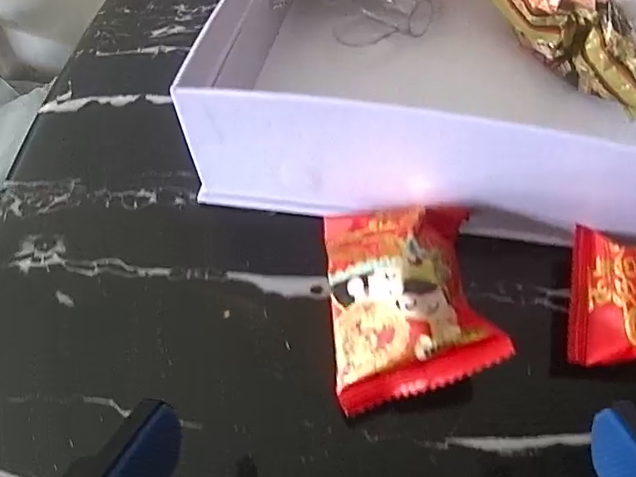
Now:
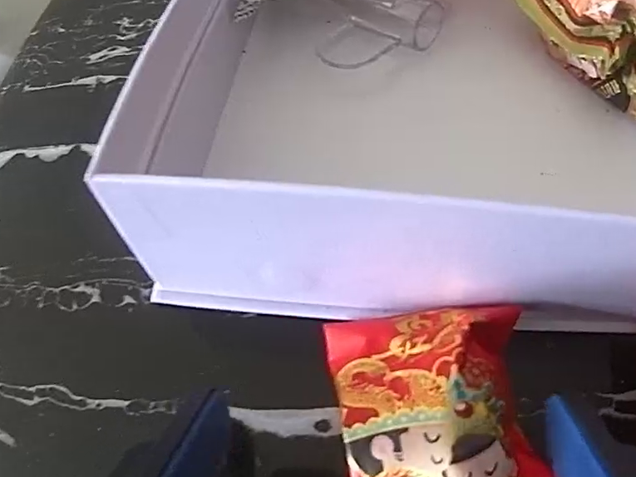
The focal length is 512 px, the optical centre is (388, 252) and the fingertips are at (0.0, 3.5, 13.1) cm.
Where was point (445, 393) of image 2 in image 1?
[402, 248]
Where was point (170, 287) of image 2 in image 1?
[212, 189]
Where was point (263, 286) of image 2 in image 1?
[281, 186]
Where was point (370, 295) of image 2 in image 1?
[358, 195]
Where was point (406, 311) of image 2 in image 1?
[384, 208]
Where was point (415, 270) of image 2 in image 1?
[391, 171]
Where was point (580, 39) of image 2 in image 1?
[538, 28]
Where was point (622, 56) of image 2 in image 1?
[568, 39]
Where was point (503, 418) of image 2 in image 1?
[449, 281]
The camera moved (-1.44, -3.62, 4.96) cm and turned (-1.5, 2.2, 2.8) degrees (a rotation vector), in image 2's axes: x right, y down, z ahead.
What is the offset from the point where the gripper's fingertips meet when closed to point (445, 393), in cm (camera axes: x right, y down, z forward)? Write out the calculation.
Same point in image 1: (402, 248)
Lens distortion: small
Corrected for the turn = (402, 248) rotated by (1.5, -2.2, -2.8) degrees = (382, 234)
Disparity in y = 234 - 393 = -159 px
Pixels from centre = 234 - 252 = -18 px
Depth = (focal length * move down - pixels from centre * move ahead) / disparity = (512 * (-3.62) - (-18) * 4.96) / (-159) = (-1853.44 - (-89.28)) / (-159) = -1764.16 / (-159) = 11.1 cm
Right of the camera: about 1.3 cm
Down from the camera: about 3.2 cm
Offset = (right, down, depth) - fingertips = (1.3, 3.2, 11.1) - (0.0, 3.5, 13.1) = (1.3, -0.3, -2.0) cm
Would the fingertips close on that exact spot? yes
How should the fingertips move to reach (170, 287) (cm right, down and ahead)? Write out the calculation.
Same point in image 1: (212, 189)
Lens distortion: large, but it has little effect on this depth
Corrected for the turn = (212, 189) rotated by (1.5, -2.2, -2.8) degrees = (186, 184)
Disparity in y = 184 - 287 = -103 px
Pixels from centre = 184 - 252 = -68 px
Depth = (focal length * move down - pixels from centre * move ahead) / disparity = (512 * (-3.62) - (-68) * 4.96) / (-103) = (-1853.44 - (-337.28)) / (-103) = -1516.16 / (-103) = 14.7 cm
Right of the camera: about -6.7 cm
Down from the camera: about 1.1 cm
Offset = (right, down, depth) - fingertips = (-6.7, 1.1, 14.7) - (0.0, 3.5, 13.1) = (-6.7, -2.4, 1.6) cm
Would the fingertips close on that exact spot? no
